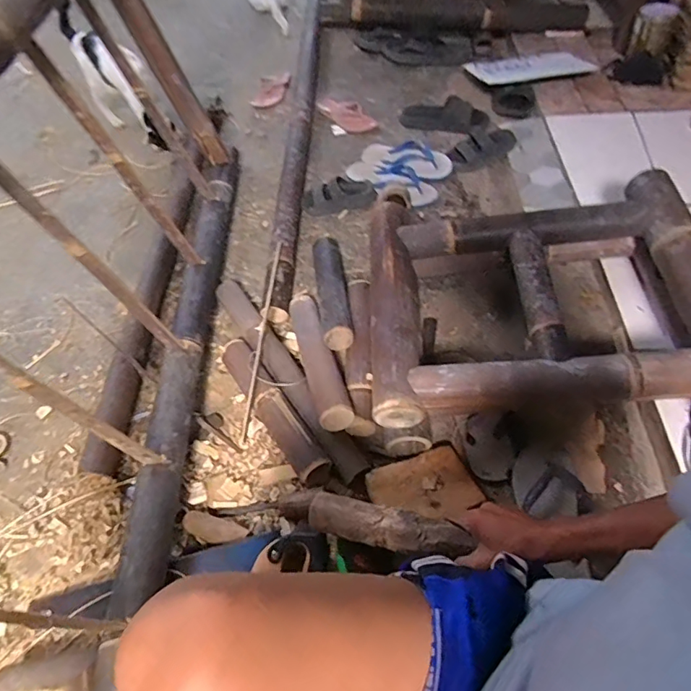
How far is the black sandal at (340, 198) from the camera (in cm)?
124.6
